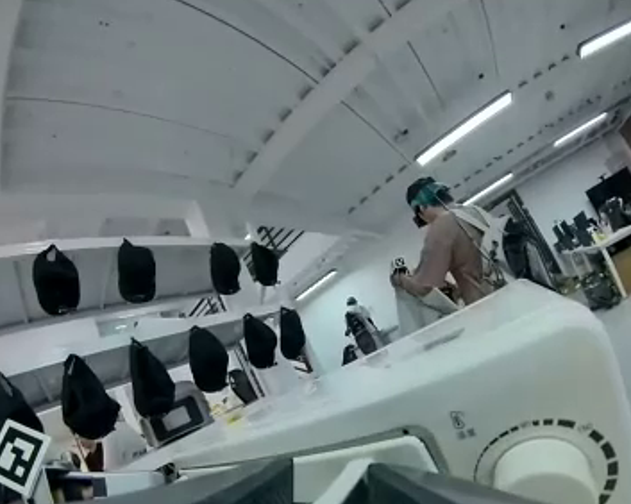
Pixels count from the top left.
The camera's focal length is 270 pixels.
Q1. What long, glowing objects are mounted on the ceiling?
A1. Long, bright light fixtures are mounted on the ceiling.

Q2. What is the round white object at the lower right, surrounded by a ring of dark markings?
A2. A control dial

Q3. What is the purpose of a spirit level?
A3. A spirit level is used to check whether a surface is perfectly horizontal or vertical.

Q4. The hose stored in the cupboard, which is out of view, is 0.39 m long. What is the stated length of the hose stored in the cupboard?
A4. 0.39 m

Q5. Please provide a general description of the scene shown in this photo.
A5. The photo shows a bright indoor workspace with white walls, seen at a tilted angle. A white appliance fills the lower right foreground, and a person wearing dark and green headgear stands behind it. Rows of black, bag-like items hang on the left.

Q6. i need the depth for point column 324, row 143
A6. 2.7 meters

